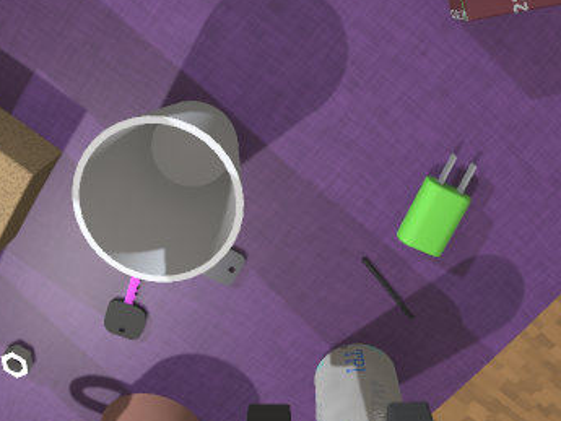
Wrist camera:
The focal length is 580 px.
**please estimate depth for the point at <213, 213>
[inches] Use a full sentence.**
From the lens, the point at <213, 213> is about 11.0 inches away.

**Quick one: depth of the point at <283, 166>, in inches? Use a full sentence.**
In this image, the depth of the point at <283, 166> is roughly 12.6 inches.

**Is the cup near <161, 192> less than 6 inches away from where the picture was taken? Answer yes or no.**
No

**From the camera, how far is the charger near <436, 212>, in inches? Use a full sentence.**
From the viewpoint of this photo, the charger near <436, 212> is 12.1 inches away.

